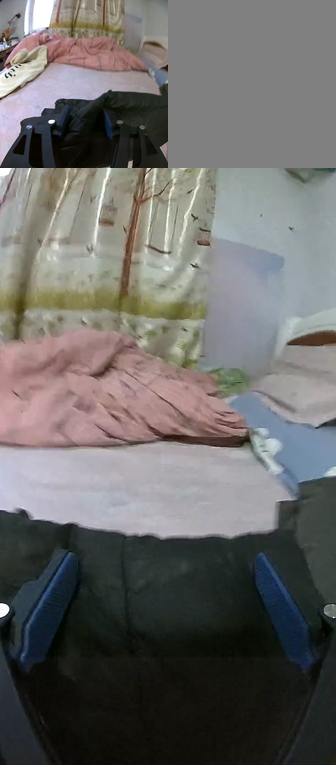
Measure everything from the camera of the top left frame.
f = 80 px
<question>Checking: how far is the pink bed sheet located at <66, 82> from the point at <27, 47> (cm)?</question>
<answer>48.0 centimeters</answer>
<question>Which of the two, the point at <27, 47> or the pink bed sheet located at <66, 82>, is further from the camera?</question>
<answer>the point at <27, 47></answer>
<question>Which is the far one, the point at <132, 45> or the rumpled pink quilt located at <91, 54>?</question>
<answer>the point at <132, 45></answer>
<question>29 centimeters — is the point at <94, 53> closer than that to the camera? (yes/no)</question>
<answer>no</answer>
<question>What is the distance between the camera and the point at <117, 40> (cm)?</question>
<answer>107.6 centimeters</answer>
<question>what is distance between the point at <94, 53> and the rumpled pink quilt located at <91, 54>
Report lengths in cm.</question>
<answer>2.0 centimeters</answer>
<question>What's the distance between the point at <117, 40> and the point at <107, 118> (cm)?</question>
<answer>133.9 centimeters</answer>
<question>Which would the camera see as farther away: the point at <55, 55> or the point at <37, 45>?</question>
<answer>the point at <55, 55></answer>
